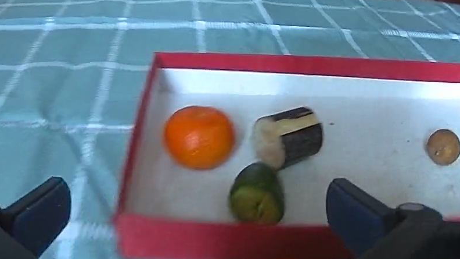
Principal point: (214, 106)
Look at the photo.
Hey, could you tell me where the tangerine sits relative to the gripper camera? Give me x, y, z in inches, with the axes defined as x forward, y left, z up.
(10.2, 0.0, -1.4)
